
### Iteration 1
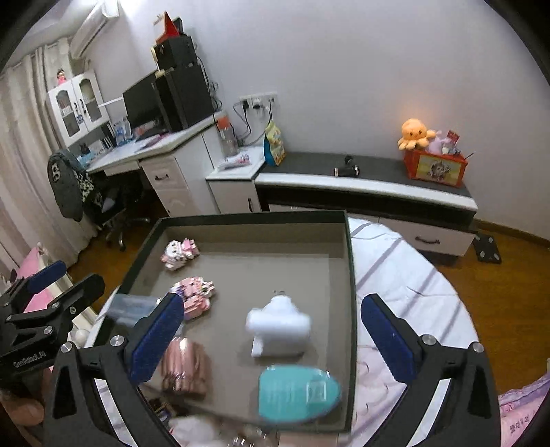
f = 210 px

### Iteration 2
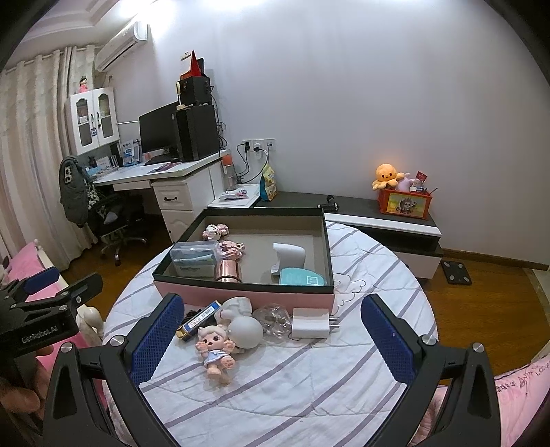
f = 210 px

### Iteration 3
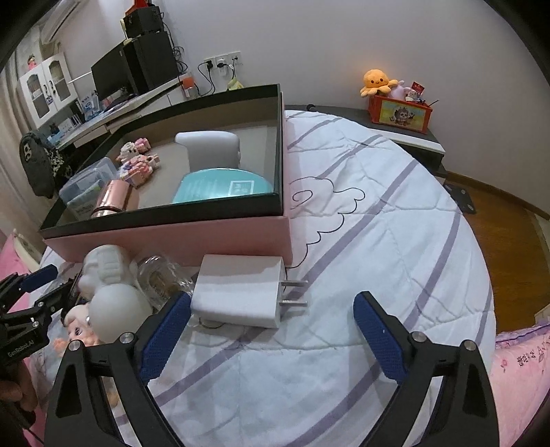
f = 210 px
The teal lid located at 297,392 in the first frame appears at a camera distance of 0.133 m.
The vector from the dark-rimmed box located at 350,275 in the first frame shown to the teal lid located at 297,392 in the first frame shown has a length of 0.119 m.
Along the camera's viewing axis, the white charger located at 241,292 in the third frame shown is 0.109 m out.
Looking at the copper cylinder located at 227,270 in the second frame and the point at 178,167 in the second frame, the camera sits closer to the copper cylinder located at 227,270 in the second frame.
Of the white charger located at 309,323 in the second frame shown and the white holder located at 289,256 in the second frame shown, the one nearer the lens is the white charger.
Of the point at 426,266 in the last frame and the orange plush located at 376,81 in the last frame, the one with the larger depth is the orange plush located at 376,81 in the last frame.
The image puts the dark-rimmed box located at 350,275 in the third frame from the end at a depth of 0.194 m.
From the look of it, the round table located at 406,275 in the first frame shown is 0.221 m from the camera.
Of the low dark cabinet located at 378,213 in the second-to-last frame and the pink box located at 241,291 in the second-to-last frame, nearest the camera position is the pink box.
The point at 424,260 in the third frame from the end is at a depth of 0.227 m.
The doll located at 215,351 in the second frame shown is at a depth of 0.218 m.
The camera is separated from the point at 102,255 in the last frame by 0.107 m.
